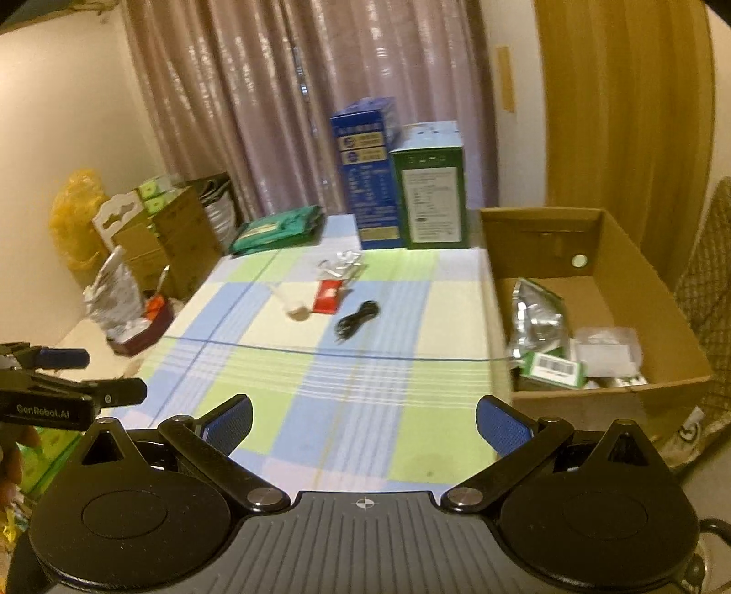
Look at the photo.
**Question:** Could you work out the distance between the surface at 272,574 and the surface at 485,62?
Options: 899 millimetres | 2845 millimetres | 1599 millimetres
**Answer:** 1599 millimetres

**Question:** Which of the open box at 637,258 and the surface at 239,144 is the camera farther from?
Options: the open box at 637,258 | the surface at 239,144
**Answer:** the surface at 239,144

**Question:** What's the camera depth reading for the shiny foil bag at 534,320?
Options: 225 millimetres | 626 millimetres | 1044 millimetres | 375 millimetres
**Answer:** 375 millimetres

